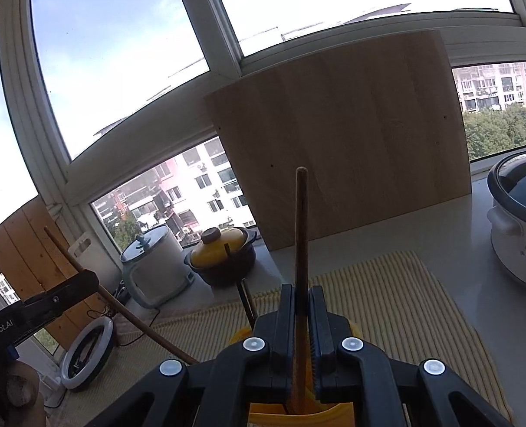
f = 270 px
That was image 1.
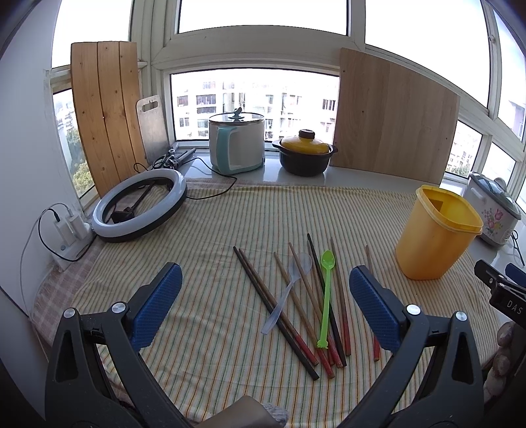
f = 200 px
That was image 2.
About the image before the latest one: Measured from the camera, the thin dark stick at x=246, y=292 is 275mm away.
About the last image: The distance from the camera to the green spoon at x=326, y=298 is 252mm.
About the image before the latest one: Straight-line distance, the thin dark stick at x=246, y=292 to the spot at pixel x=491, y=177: 402mm.
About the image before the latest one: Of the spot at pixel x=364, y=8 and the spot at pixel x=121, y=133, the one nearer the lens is the spot at pixel x=364, y=8.
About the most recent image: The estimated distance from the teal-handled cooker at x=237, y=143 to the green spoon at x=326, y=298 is 418mm.
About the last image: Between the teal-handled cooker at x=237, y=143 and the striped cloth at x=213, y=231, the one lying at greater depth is the teal-handled cooker.
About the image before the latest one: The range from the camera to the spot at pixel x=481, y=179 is 544mm.
